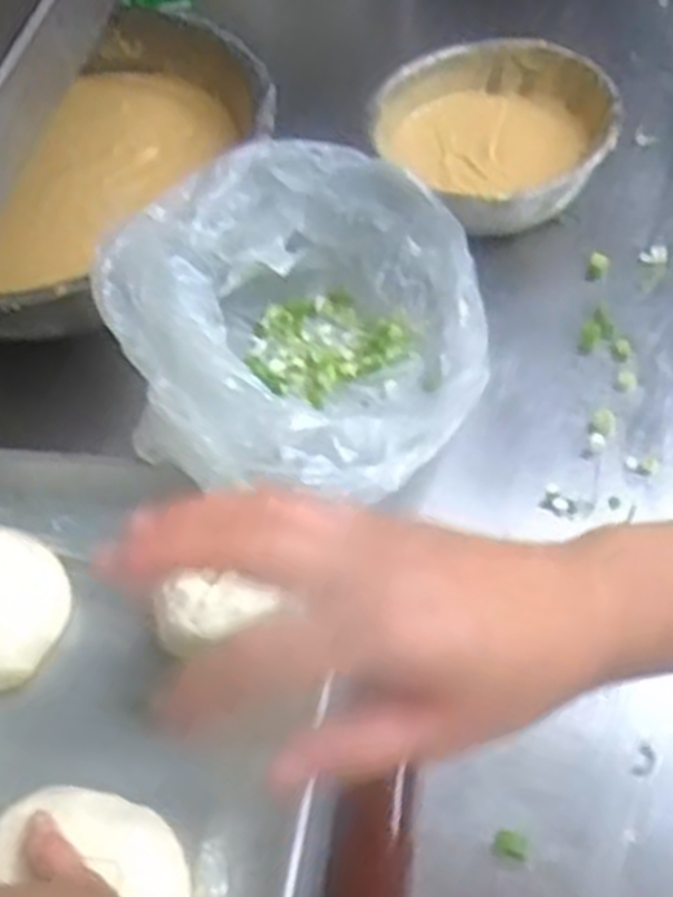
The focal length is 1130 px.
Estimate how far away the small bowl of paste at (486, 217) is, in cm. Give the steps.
Endpoints: (367, 124), (621, 124)
True size ~ 17.7 cm
Apparent size = 621 - 367 = 254 px
Depth = focal length * true size / apparent size = 1130 * 17.7 / 254 = 78.7 cm
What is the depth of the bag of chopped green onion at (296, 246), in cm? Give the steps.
Endpoints: (99, 315), (485, 315)
True size ~ 22.8 cm
Apparent size = 485 - 99 = 386 px
Depth = focal length * true size / apparent size = 1130 * 22.8 / 386 = 66.7 cm
